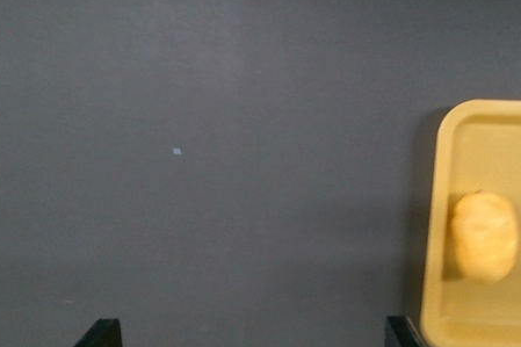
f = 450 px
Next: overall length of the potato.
about 3.5 in
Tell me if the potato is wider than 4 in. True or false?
false
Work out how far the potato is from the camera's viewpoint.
about 17.0 in
